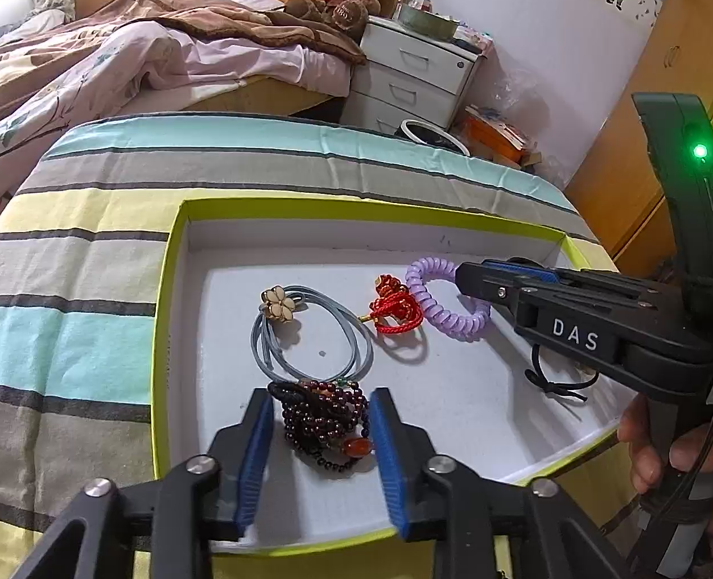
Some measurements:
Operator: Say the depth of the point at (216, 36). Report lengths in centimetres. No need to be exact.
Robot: 66 centimetres
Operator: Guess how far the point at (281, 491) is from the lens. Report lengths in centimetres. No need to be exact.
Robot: 11 centimetres
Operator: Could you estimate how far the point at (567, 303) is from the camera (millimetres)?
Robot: 106 millimetres
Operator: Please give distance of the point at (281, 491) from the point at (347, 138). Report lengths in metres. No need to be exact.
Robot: 0.29 metres
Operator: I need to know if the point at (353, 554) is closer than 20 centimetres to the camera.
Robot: Yep
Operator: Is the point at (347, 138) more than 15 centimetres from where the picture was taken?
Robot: Yep
